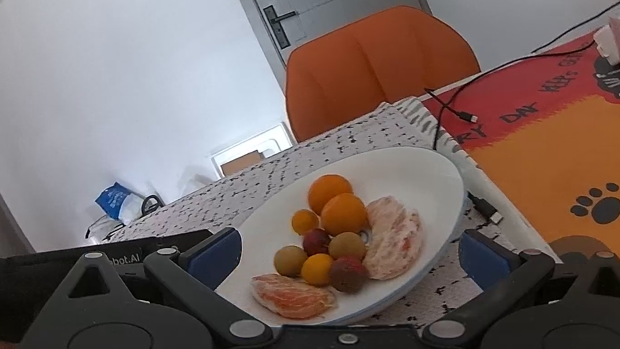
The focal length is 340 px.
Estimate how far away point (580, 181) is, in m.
0.221
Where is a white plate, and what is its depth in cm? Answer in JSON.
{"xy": [420, 178], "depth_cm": 27.1}
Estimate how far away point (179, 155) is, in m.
1.793
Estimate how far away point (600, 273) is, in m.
0.068
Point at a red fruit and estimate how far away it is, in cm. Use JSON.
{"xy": [347, 275], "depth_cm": 20.8}
